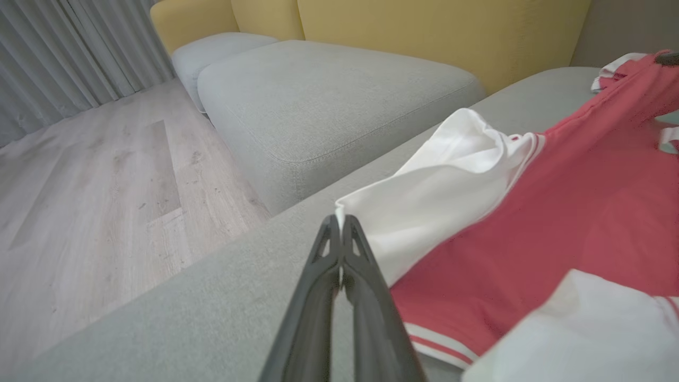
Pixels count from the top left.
1. Camera distance of the point at (340, 23)?
a) 103.0 cm
b) 72.1 cm
a) 103.0 cm
2. How far is the point at (166, 93) from me, looking through this camera?
a) 156.0 cm
b) 231.1 cm
b) 231.1 cm
3. Which is closest to the camera between the point at (140, 360) and the point at (146, 251)?
a) the point at (140, 360)
b) the point at (146, 251)
a) the point at (140, 360)
4. How far does the camera sit from the point at (310, 294)?
a) 4.8 cm
b) 6.9 cm
b) 6.9 cm
5. Which one's further back, the point at (380, 230) or the point at (606, 294)?
a) the point at (380, 230)
b) the point at (606, 294)
b) the point at (606, 294)
